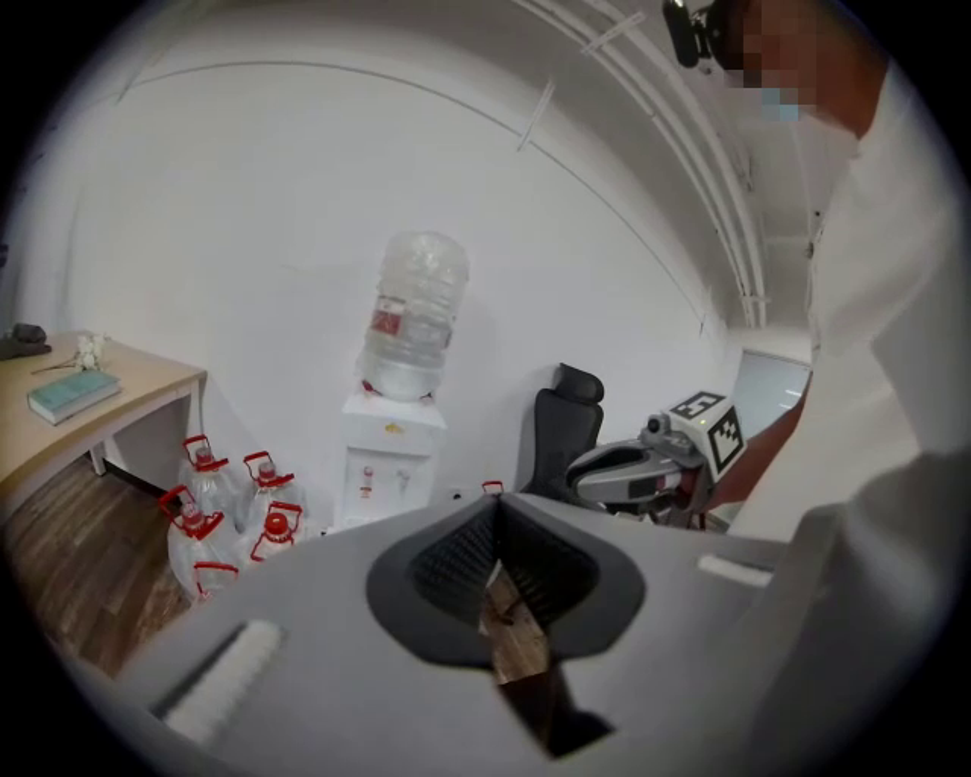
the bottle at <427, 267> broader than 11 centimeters yes
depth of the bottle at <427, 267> Roughly 56.1 centimeters from the viewpoint.
